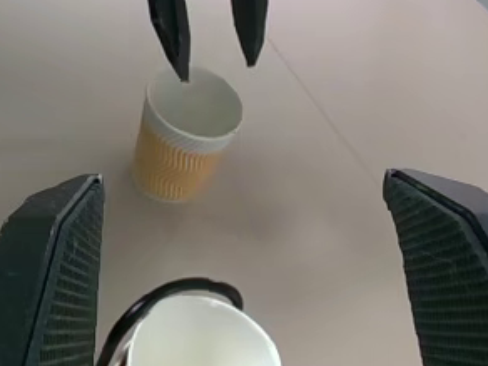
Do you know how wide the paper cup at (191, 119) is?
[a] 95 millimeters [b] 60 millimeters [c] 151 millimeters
[b] 60 millimeters

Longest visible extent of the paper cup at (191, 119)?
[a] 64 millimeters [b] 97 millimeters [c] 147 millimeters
[b] 97 millimeters

